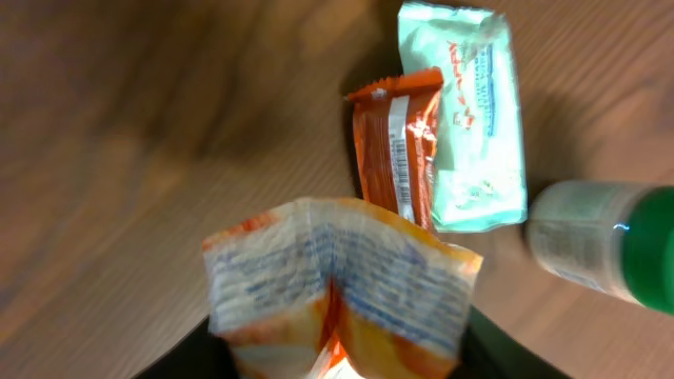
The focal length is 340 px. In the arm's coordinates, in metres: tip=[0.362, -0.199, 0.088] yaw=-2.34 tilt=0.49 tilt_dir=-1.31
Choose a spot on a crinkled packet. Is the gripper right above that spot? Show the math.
Crinkled packet: at (384, 296)
Spot straight below the gripper: (333, 313)
Error right in the picture ≈ 0.003 m
Error up in the picture ≈ 0.014 m
Picture right, in the arm's axes = (cos(yaw), sin(yaw)) = (cos(-2.34), sin(-2.34)) = (-0.696, -0.718)
Picture up, in the arm's axes = (-sin(yaw), cos(yaw)) = (0.718, -0.696)
Move = error right × picture right + error up × picture up = 0.003 × (-0.696, -0.718) + 0.014 × (0.718, -0.696) = (0.008, -0.012) m
New position = tip + move = (0.362, -0.199) + (0.008, -0.012) = (0.370, -0.211) m
Length of the move = √(0.008² + (-0.012)²) = 0.014 m
Lined up (within 0.02 m)? 0.014 < 0.02, so yes
